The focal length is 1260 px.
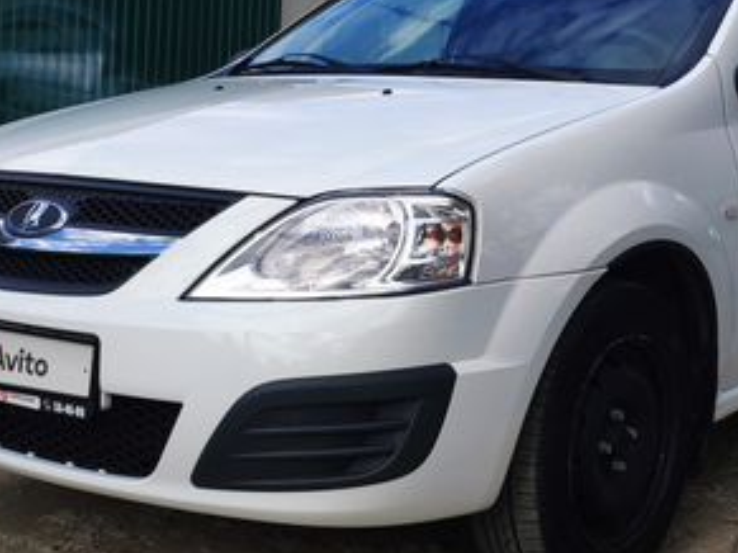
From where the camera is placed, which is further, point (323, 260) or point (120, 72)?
point (120, 72)

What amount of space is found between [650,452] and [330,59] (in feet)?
4.92

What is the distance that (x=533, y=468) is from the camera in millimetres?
2504

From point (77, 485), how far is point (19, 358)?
0.27 m

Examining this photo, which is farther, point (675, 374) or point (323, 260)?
point (675, 374)

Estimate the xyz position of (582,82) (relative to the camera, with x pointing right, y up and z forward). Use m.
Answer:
(0.51, 0.47, 2.97)

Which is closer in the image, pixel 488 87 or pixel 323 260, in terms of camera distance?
pixel 323 260

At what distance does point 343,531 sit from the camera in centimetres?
312

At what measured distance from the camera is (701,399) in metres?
2.98

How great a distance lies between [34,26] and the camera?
724cm

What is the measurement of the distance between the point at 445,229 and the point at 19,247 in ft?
2.91

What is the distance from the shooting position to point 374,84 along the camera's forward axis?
316 centimetres

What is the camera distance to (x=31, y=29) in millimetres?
7226

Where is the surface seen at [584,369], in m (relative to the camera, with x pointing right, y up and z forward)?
(0.45, -0.19, 2.59)

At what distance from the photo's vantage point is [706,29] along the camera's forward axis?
3082mm

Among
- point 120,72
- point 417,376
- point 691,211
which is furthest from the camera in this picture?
point 120,72

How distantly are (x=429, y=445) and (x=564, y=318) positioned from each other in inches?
14.8

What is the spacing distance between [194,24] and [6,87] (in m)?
1.47

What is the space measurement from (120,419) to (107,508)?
87cm

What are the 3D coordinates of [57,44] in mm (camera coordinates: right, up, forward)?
(-1768, 1330, 7370)

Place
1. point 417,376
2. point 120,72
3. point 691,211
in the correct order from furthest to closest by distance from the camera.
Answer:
point 120,72
point 691,211
point 417,376

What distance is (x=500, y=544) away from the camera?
2621mm

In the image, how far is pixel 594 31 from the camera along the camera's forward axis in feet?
10.5
